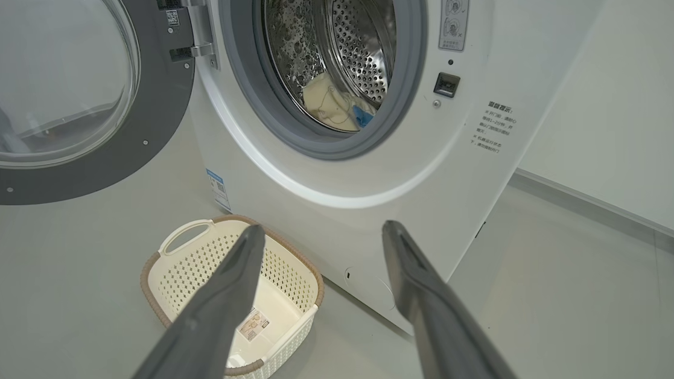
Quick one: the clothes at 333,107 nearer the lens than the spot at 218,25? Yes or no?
No.

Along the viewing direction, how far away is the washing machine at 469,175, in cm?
Maybe 32.8 centimetres.

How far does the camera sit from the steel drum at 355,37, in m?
Close to 0.640 metres.

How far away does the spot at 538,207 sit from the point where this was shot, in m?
About 0.923 metres.

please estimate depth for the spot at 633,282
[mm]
Estimated at 735 millimetres.

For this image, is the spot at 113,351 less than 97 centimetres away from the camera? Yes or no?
Yes.

